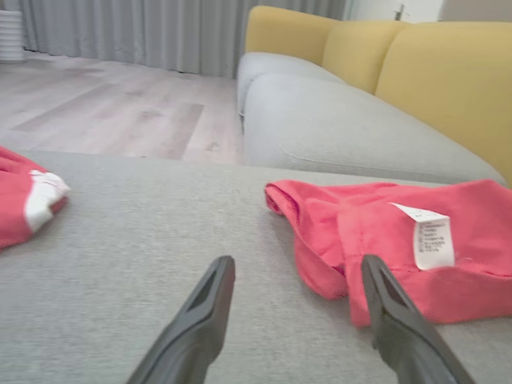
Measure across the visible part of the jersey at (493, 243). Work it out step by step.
True span ≈ 9.3 cm
Endpoints: (486, 318), (500, 186)
Apparent span = √((500 − 486)² + (318 − 186)²) = 133 px
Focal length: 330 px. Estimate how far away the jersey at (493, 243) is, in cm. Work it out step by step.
Distance = focal length × true span / apparent span = 330 × 9.3 / 133 = 23.1 cm
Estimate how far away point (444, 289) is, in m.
0.207
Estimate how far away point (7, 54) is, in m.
2.382
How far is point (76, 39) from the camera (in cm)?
305.7
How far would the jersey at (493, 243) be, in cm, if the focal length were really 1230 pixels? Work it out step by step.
Distance = focal length × true span / apparent span = 1230 × 9.3 / 133 = 86.0 cm
